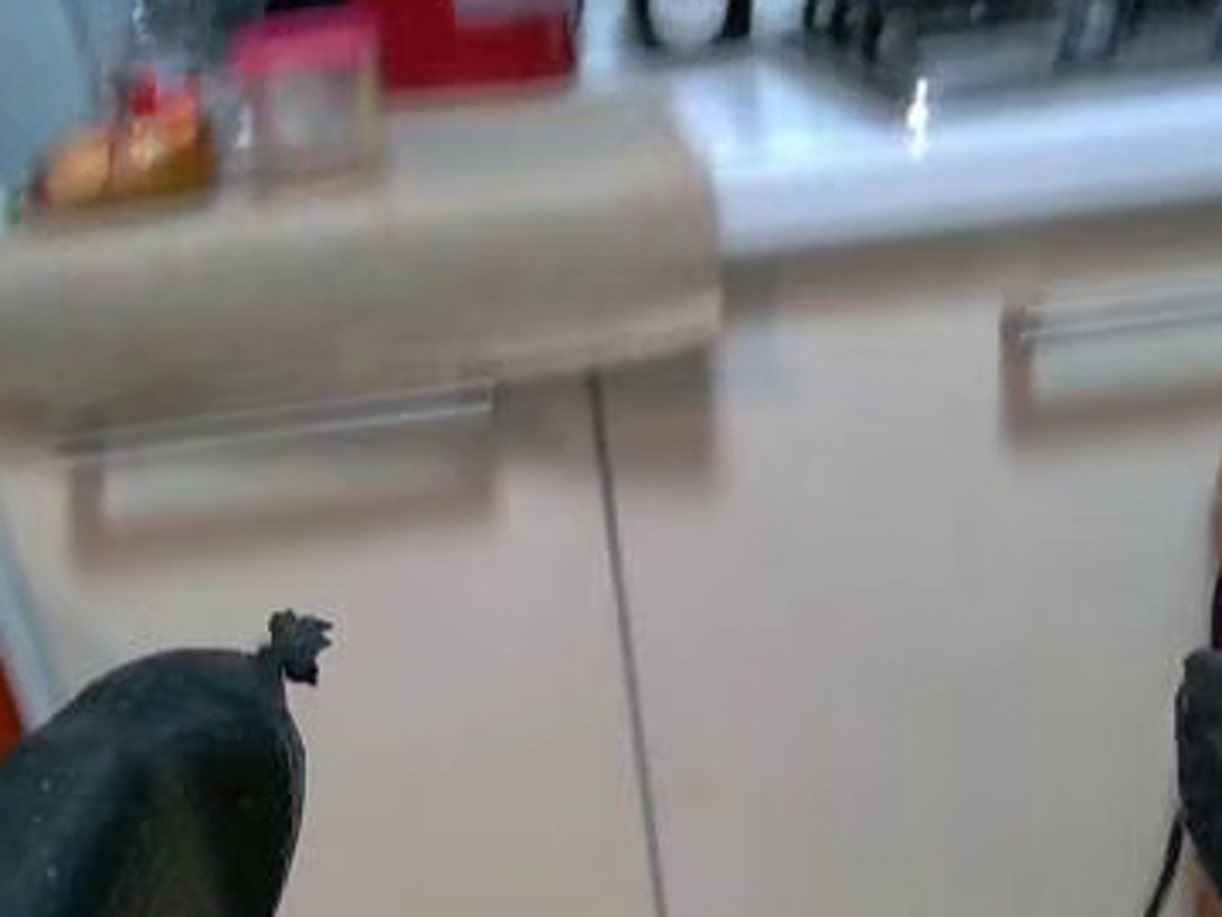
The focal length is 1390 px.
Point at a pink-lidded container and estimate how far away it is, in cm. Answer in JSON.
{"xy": [303, 66], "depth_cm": 59.6}
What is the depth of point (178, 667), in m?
0.09
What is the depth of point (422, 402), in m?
0.60
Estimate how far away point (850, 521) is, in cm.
65.4
